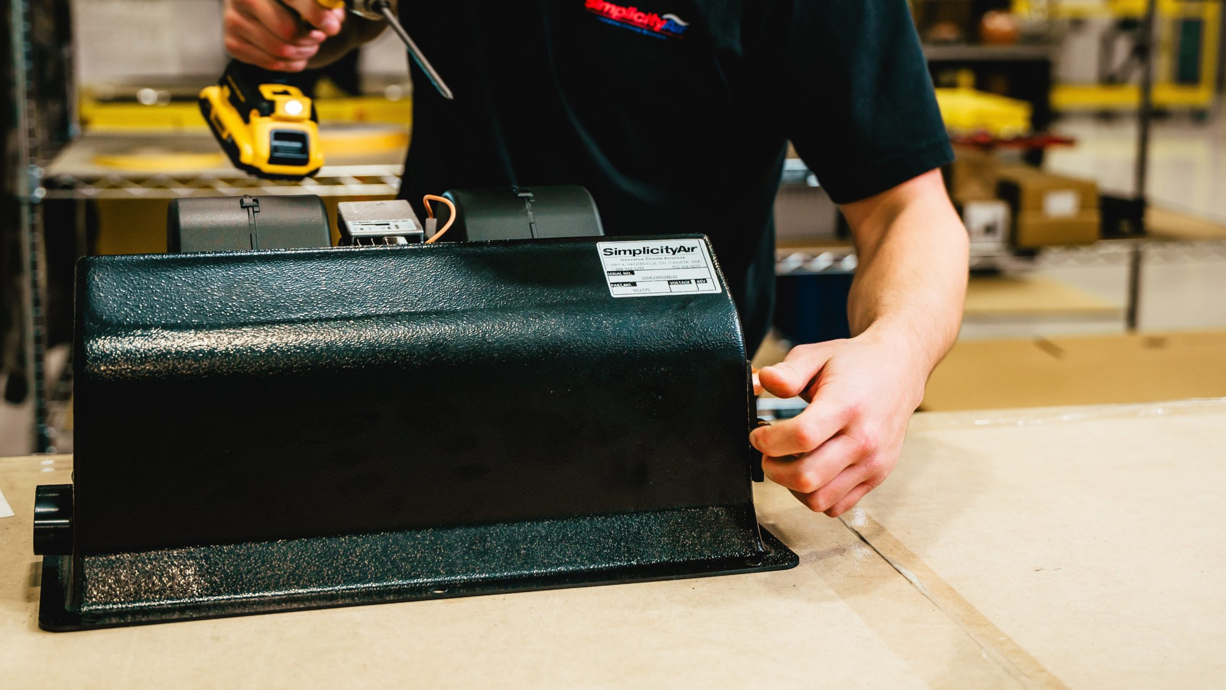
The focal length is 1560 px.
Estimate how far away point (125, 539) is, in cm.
89.6
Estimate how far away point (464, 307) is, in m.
0.935
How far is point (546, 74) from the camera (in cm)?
130.7
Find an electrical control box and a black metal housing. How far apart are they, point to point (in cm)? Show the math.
Electrical control box: at (378, 223), depth ≈ 99.4 cm
Black metal housing: at (395, 431), depth ≈ 91.8 cm
Difference across the image ≈ 12.6 cm
Depth difference = 99.4 − 91.8 = 7.6 cm
Straight-line distance = √(difference across the image² + depth difference²) = √(12.6² + 7.6²) = 14.7 cm
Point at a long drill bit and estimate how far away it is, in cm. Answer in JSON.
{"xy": [414, 51], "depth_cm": 108.9}
